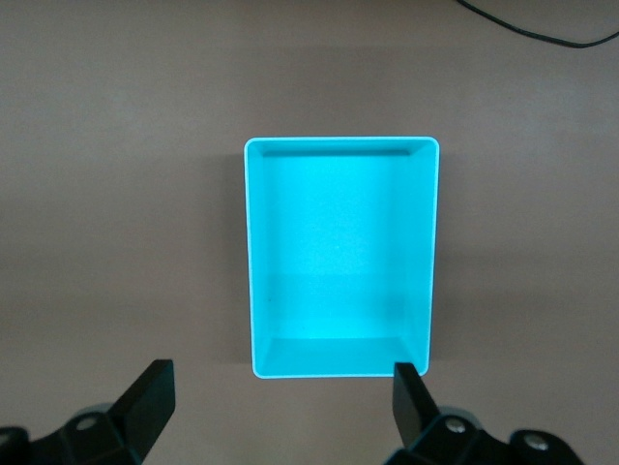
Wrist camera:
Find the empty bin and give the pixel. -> (340, 142)
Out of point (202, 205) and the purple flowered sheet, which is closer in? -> Purple flowered sheet not visible.
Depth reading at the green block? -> No green block visible.
